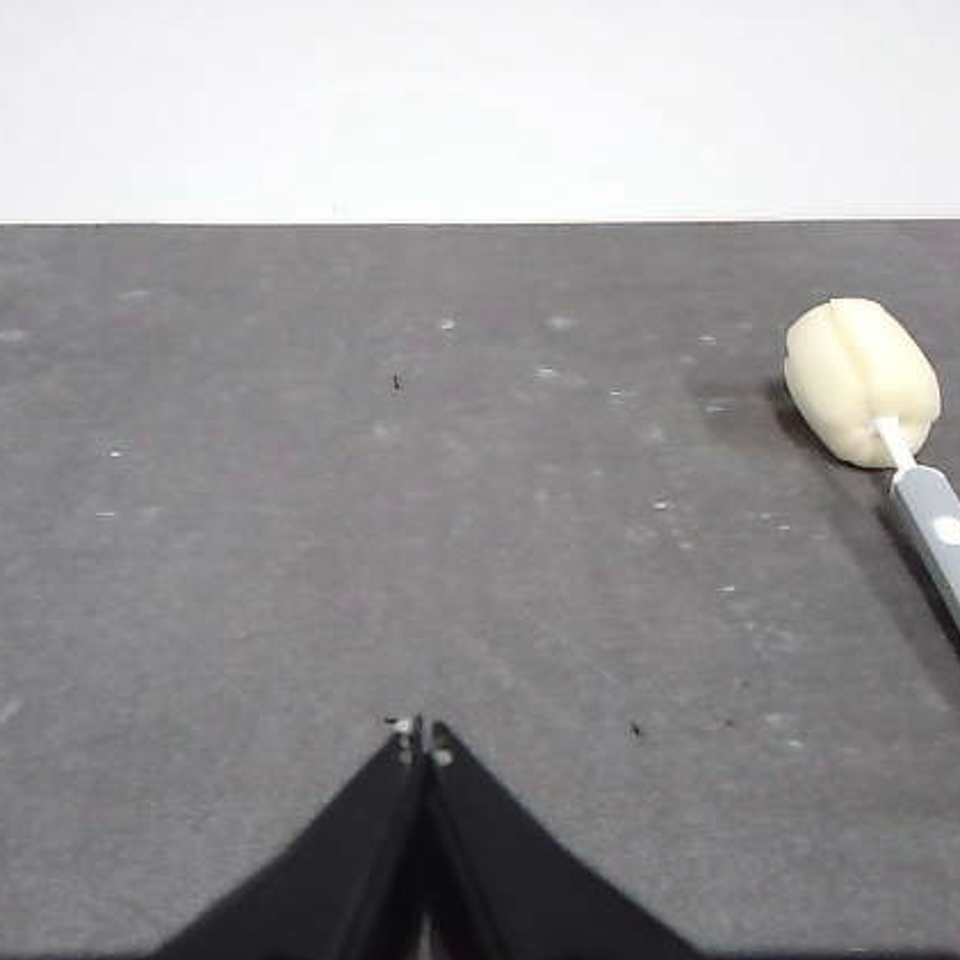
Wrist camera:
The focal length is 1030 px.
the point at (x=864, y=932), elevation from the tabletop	0 cm
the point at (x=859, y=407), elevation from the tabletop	3 cm
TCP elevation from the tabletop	11 cm
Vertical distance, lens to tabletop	21 cm
